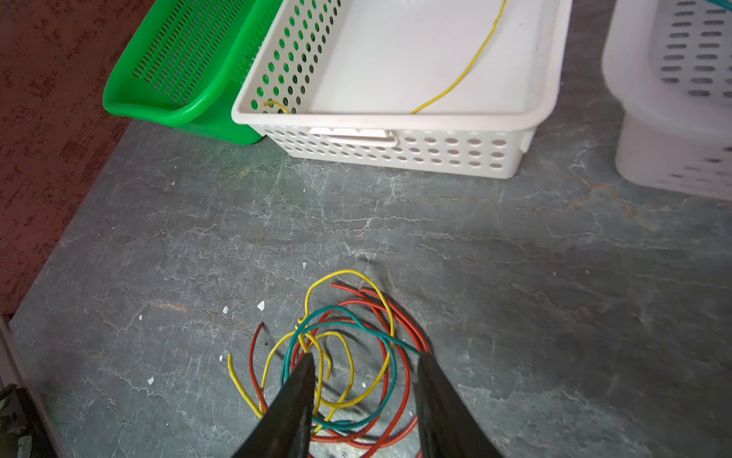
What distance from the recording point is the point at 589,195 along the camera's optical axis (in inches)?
7.22

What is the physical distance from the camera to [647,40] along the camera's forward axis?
0.102 meters

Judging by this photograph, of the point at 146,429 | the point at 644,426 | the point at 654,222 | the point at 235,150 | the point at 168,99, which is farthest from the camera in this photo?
the point at 168,99

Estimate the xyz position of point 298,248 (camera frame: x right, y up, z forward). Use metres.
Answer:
(-0.065, -0.023, 0.266)

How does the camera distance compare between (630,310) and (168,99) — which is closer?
(630,310)

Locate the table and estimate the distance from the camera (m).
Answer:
[514, 258], 0.189 m

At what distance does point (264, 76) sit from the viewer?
265mm

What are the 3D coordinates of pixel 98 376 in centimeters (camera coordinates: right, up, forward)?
(-32.8, -17.8, 32.0)

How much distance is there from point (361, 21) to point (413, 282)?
0.322 meters

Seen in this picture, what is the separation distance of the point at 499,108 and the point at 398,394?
235mm

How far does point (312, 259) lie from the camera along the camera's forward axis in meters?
0.255

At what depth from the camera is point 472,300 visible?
0.191 m

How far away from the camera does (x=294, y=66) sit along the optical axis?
0.293 meters

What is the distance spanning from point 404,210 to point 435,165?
4.5 cm

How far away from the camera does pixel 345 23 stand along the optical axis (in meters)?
0.347

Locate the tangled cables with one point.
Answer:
[344,324]

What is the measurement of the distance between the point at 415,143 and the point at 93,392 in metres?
0.460

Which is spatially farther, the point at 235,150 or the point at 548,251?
the point at 235,150

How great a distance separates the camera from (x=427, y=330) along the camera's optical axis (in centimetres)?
19.6
